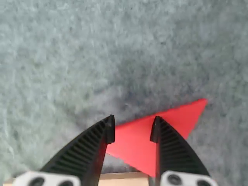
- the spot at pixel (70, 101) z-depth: 14.2 cm.
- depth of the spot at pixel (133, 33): 12.6 cm.
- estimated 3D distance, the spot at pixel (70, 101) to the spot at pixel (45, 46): 4.6 cm.
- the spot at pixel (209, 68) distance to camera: 12.4 cm.
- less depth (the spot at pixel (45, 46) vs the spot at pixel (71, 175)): The spot at pixel (71, 175).
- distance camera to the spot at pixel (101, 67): 13.4 cm.
